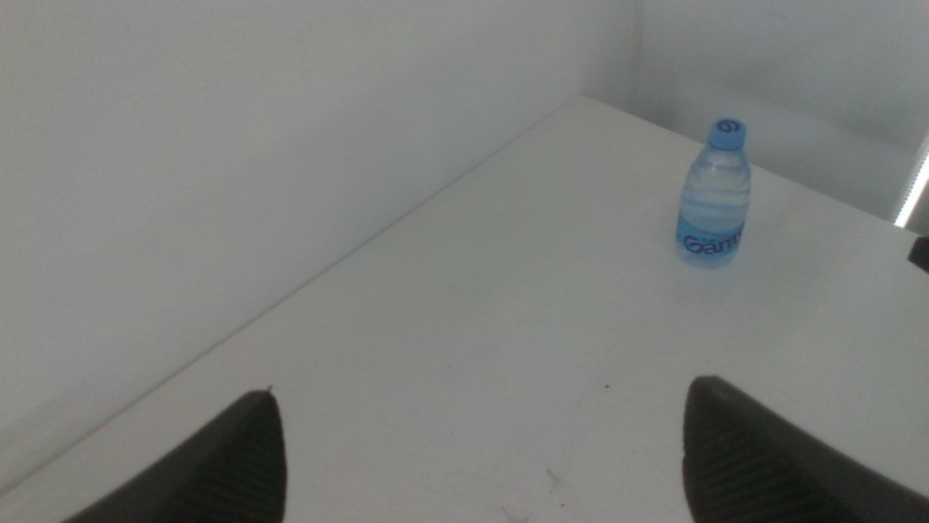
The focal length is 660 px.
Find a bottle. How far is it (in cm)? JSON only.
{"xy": [714, 196], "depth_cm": 62.2}
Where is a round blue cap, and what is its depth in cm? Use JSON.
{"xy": [727, 131], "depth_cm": 58.4}
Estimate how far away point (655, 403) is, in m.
0.604
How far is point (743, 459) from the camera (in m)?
0.097
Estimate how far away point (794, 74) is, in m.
0.847
